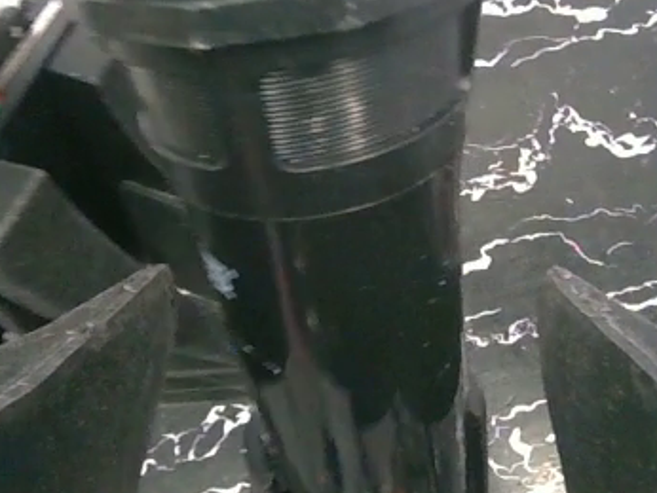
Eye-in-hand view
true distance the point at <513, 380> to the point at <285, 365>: 36.2 centimetres
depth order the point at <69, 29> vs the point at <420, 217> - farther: the point at <69, 29>
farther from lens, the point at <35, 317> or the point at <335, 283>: the point at <35, 317>
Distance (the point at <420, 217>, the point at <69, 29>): 10.3 centimetres
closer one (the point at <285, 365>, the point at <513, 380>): the point at <285, 365>
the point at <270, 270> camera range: 9.3 centimetres
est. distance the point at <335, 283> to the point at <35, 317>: 9.2 centimetres
